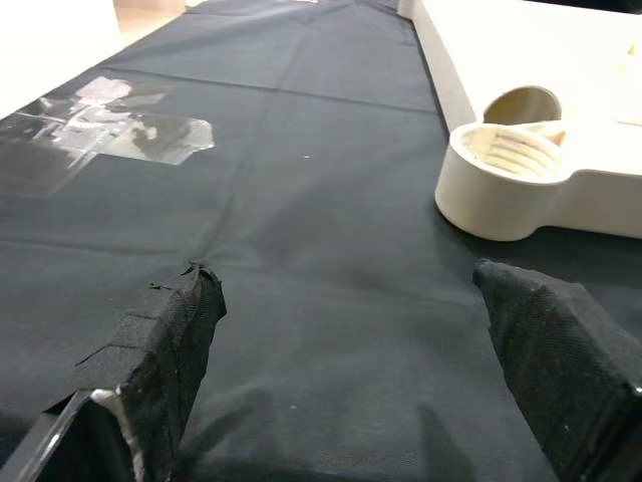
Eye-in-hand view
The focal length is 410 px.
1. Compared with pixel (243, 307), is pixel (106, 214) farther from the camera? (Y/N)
Y
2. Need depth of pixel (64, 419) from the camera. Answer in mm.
56 millimeters
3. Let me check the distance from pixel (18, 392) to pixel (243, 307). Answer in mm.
80 millimeters
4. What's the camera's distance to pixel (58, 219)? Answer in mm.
199 millimeters
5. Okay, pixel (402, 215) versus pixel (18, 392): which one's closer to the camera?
Pixel (18, 392)
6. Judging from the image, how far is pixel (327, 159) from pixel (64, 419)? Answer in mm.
234 millimeters
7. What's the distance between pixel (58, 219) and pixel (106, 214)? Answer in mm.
21 millimeters
